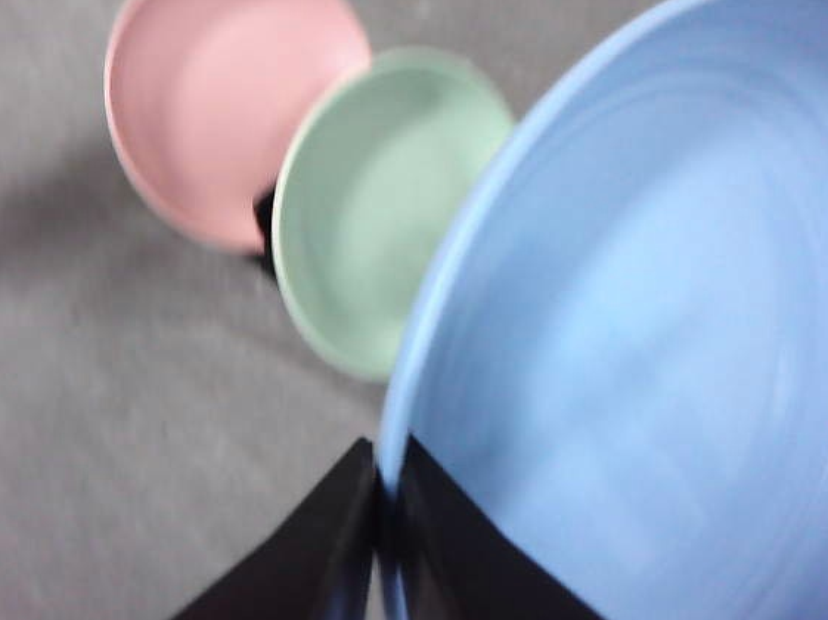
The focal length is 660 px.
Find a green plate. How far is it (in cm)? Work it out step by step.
Position in the image: (387, 155)
Endpoints: (302, 333), (442, 53)
Apparent size = sqrt((442 - 302)^2 + (333 - 53)^2) = 313 px
Real size ≈ 18.6 cm
Depth = focal length * real size / apparent size = 660 * 18.6 / 313 = 39.2 cm
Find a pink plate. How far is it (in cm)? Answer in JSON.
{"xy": [229, 43], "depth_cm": 46.8}
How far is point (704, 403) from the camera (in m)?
0.181
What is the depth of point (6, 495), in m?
0.403
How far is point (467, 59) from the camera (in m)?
0.595
